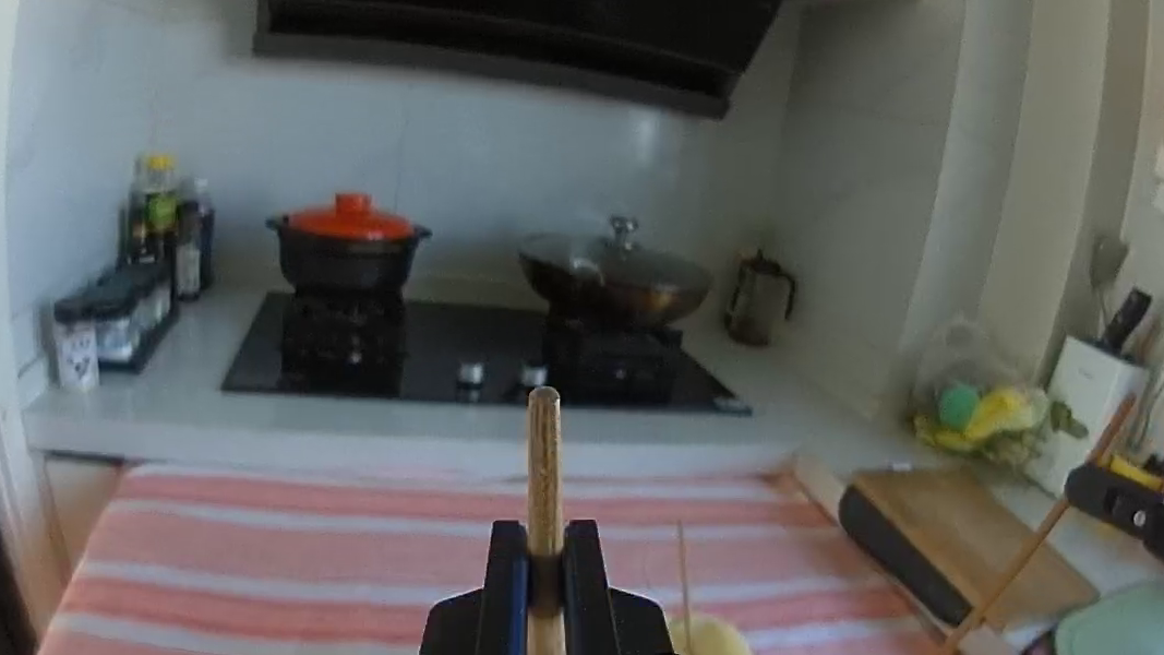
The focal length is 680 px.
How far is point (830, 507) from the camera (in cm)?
82.0
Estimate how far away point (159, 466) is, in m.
0.688
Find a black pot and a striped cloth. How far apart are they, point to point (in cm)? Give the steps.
Black pot: pixel (315, 264), depth ≈ 91.0 cm
Striped cloth: pixel (249, 594), depth ≈ 54.1 cm
Difference in the image plane ≈ 35.3 cm
Depth difference = 91.0 - 54.1 = 36.9 cm
Straight-line distance = √(difference in the image plane² + depth difference²) = √(35.3² + 36.9²) = 51.1 cm
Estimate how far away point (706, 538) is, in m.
0.749
